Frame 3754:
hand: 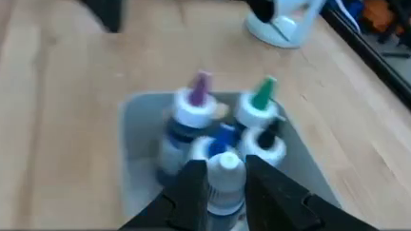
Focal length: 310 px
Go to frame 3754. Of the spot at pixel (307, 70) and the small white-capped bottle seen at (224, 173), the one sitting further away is the spot at pixel (307, 70).
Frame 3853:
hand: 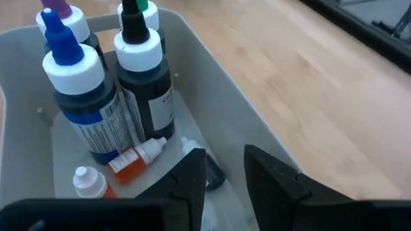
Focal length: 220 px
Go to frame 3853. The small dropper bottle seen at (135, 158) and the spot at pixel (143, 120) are 3.1 cm apart.
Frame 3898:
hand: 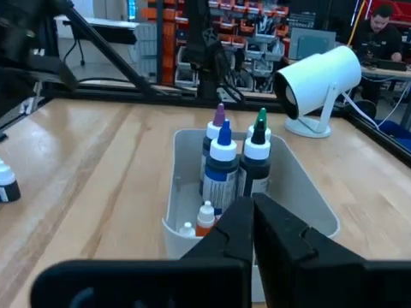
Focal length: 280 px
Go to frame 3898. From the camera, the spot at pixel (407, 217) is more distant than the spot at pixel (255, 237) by 26.7 cm.
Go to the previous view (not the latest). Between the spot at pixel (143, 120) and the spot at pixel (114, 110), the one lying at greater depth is the spot at pixel (143, 120).
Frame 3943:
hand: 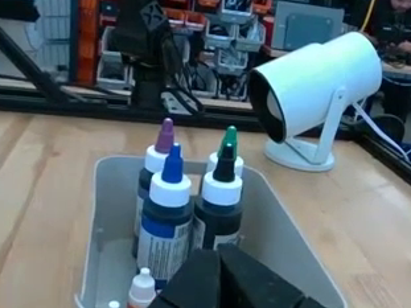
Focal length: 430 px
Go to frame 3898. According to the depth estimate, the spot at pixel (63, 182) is 37.7 cm from the camera.
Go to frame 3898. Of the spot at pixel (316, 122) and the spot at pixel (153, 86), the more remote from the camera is the spot at pixel (153, 86).
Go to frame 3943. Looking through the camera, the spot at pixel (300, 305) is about 7.1 cm away.
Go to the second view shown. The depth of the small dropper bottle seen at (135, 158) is 17.2 cm.
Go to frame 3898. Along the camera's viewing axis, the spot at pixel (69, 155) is 44.0 cm out.
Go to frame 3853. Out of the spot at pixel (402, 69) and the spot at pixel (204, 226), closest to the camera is the spot at pixel (204, 226).
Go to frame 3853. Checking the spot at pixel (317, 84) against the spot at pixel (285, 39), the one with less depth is the spot at pixel (317, 84).
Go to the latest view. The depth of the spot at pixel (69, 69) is 257.9 cm.
